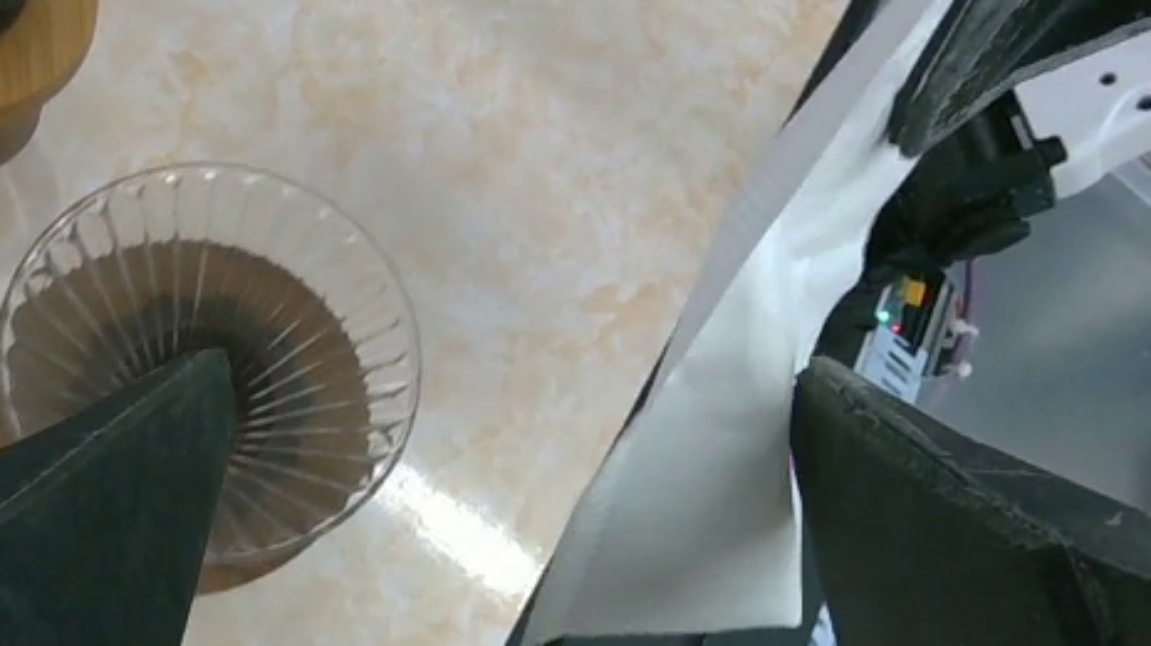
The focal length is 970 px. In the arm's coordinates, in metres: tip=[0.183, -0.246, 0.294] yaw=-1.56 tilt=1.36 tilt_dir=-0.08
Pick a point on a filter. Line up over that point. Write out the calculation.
Filter: at (733, 407)
Spot straight below the gripper: (332, 524)
Error right in the image: about 0.029 m
Error up in the image: about -0.006 m (as if seen from straight overhead; perspective puts the point's pixel above the landing spot)
Image right, in the arm's axes = (cos(yaw), sin(yaw)) = (cos(-1.56), sin(-1.56)) = (0.011, -1.000)
Image up, in the arm's axes = (-sin(yaw), cos(yaw)) = (1.000, 0.011)
Move = error right * image right + error up * image up = 0.029 * (0.011, -1.000) + (-0.006) * (1.000, 0.011) = (-0.006, -0.029) m
Target = tip + move = (0.183, -0.246) + (-0.006, -0.029) = (0.177, -0.275) m
Distance to move = sqrt((-0.006)^2 + (-0.029)^2) = 0.030 m
Lined up before moving (within 0.02 m)? 0.030 >= 0.02, so no
